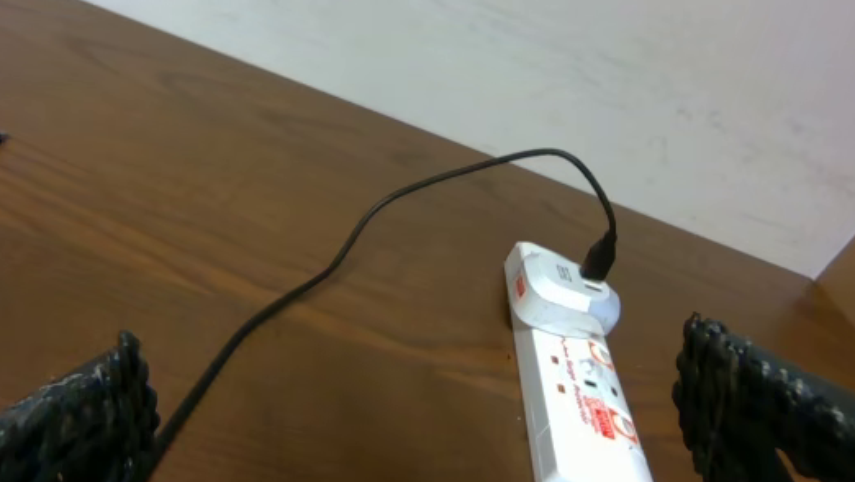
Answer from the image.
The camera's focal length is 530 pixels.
With respect to the fingers, the socket near (x=580, y=392) is located on the right.
In this camera frame, the fingers aim at the socket near (x=580, y=392) once they move down.
Along the gripper's pointing direction, the socket near (x=580, y=392) lies ahead of the fingertips by seventeen centimetres.
